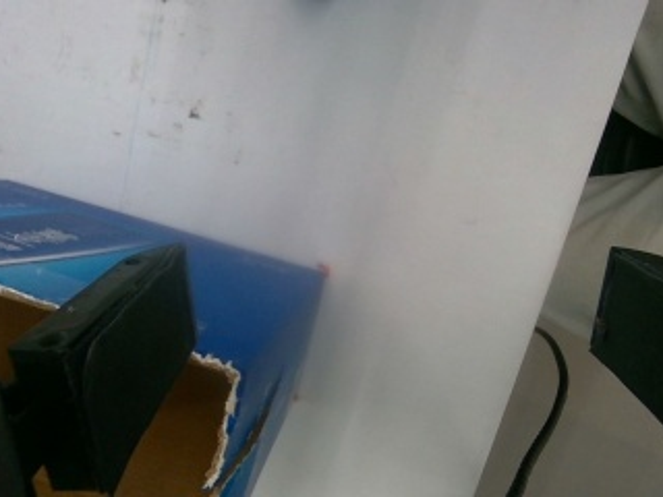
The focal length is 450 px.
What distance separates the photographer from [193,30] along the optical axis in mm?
298

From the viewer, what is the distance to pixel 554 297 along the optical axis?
1.379 feet

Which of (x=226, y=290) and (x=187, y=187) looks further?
(x=187, y=187)

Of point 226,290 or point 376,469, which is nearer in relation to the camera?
point 226,290

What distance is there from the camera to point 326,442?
32.4 centimetres

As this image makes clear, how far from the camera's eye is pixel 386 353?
0.309 metres

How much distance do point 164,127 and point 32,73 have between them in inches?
4.03

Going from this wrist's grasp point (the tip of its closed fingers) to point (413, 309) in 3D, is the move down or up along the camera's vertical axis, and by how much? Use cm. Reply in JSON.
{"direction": "down", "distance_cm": 3.4}

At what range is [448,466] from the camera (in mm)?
313

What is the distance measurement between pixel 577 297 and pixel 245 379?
1.203ft

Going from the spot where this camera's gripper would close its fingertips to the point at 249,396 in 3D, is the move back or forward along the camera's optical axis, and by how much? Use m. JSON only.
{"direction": "forward", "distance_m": 0.052}

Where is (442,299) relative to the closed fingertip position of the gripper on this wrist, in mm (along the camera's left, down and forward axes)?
(-60, 26, 185)

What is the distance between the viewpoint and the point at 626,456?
2.997 feet

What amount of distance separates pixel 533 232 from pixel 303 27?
197 mm

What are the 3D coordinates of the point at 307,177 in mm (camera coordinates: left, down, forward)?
(16, -47, 300)

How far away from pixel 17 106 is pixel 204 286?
223 millimetres

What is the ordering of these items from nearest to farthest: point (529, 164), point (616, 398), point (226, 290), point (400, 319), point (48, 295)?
point (48, 295)
point (226, 290)
point (529, 164)
point (400, 319)
point (616, 398)

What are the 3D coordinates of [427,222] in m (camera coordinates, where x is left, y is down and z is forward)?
(-0.063, -0.017, 0.293)

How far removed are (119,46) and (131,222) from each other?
0.393 ft

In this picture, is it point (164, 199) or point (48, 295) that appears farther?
point (164, 199)

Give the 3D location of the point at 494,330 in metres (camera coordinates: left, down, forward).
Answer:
(-0.109, 0.055, 0.296)

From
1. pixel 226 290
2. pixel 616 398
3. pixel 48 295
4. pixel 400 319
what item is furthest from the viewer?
pixel 616 398

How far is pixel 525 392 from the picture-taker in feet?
3.019

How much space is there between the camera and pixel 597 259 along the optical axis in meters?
0.398

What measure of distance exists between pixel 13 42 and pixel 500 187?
1.130 feet

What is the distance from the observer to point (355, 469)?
0.323 metres

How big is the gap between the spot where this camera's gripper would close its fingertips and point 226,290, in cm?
13.0
